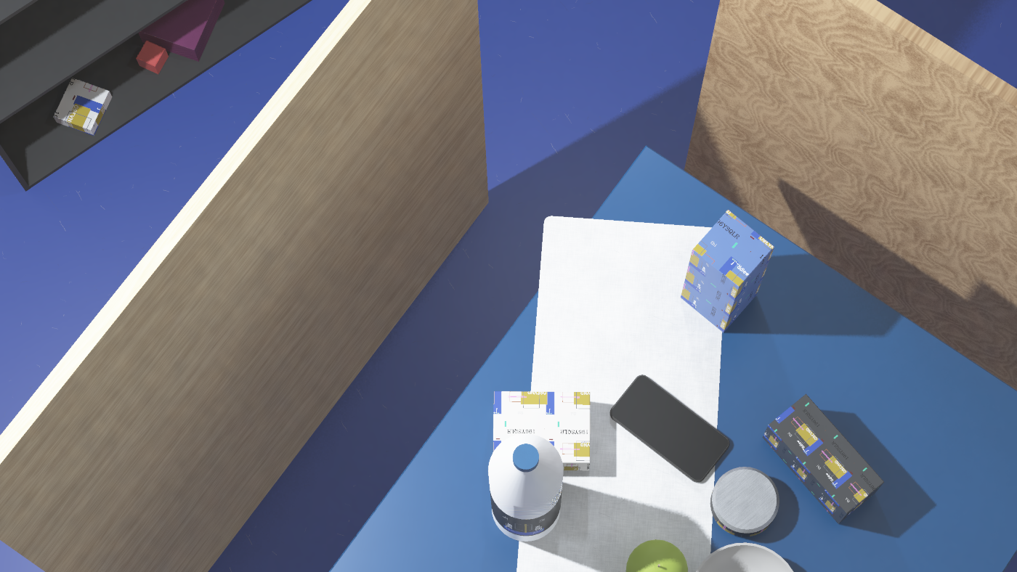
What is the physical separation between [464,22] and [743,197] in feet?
2.195

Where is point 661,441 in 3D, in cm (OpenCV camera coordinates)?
(19.6, 20.0, 268.2)

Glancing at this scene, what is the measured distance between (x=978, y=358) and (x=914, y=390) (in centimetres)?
53.5

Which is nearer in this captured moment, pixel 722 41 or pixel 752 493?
pixel 752 493

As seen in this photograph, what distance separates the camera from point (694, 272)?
8.576ft

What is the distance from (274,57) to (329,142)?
110.5 centimetres

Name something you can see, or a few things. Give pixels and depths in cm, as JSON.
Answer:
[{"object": "box", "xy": [547, 422], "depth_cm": 264.8}]

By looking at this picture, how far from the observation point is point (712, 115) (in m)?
3.052

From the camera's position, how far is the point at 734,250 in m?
2.544

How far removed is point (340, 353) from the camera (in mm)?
3290

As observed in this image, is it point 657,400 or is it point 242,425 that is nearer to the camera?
point 657,400

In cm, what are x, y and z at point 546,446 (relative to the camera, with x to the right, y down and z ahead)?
(4.4, 18.7, 243.6)

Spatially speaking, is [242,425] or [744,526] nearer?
[744,526]

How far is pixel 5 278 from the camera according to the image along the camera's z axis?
354.0 cm

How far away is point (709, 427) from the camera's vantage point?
2.686 m

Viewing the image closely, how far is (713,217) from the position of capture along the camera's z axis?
2777mm

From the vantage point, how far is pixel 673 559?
2.579 m

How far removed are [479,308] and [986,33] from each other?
101.7 centimetres
